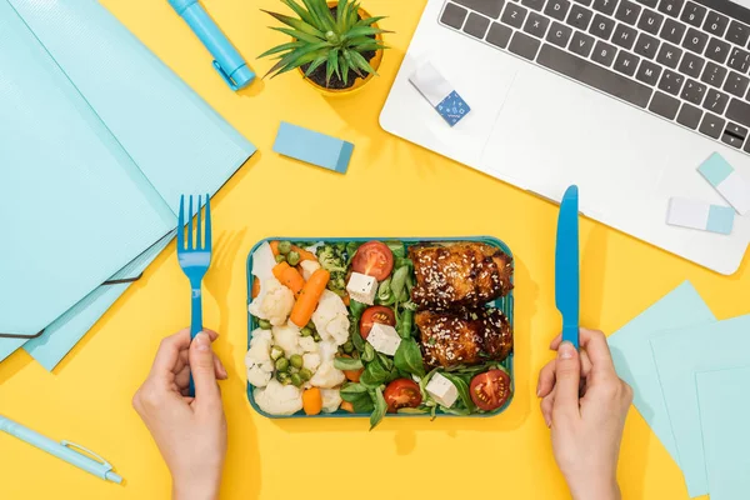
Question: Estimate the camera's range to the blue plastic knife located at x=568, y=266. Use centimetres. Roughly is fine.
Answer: ~67 cm.

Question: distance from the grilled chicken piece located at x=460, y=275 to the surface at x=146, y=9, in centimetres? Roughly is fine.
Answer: ~32 cm.

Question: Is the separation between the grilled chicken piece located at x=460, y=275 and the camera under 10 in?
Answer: No.

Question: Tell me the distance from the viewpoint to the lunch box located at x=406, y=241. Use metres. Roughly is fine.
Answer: ~0.69 m.

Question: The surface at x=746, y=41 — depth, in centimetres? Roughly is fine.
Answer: ~67 cm.

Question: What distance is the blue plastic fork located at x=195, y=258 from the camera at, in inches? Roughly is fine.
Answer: ~27 in.

